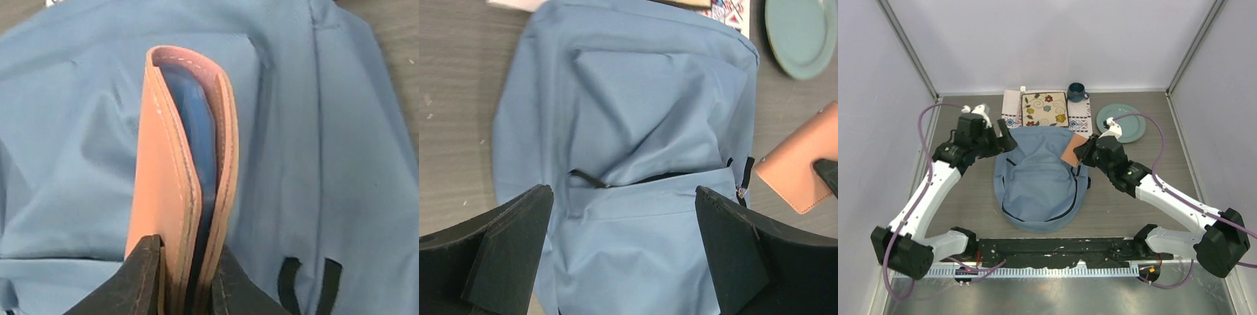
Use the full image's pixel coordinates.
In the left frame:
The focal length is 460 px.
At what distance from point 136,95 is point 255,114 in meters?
0.065

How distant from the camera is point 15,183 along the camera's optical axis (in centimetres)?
33.8

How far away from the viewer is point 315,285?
23.4 centimetres

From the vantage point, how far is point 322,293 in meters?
0.220

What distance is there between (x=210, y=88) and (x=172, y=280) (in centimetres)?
5.5

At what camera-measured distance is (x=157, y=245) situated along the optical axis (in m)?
0.136

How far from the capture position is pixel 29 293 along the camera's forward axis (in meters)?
0.323

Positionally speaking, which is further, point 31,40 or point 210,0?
point 31,40

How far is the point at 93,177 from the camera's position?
0.262m

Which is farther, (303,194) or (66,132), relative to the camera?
(66,132)

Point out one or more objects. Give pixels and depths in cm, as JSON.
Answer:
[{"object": "notebook", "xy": [183, 186], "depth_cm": 10.4}]

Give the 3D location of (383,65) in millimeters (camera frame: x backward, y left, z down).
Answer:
(-263, -96, -51)

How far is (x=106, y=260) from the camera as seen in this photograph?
26.7cm

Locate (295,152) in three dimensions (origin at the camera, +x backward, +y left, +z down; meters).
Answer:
(-0.245, -0.045, -0.002)

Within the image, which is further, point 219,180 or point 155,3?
point 155,3

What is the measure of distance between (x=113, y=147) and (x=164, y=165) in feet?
0.470

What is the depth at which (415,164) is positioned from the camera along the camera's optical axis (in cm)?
23.9

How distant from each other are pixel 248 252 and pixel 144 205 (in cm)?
10.7
